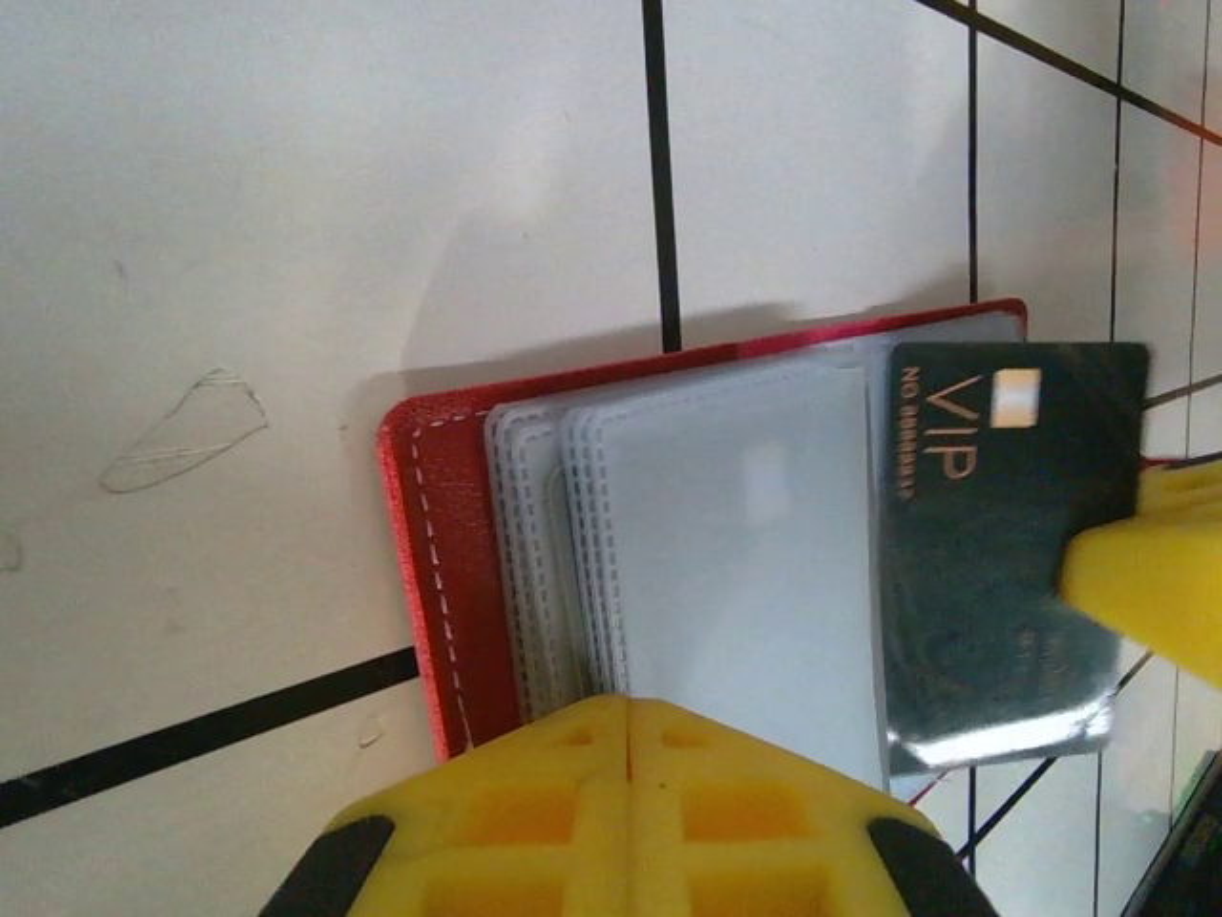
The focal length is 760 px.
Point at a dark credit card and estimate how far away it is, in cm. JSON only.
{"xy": [993, 554], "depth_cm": 14.5}
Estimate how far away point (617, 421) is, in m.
0.088
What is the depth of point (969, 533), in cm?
14.3
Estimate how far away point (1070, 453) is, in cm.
14.4
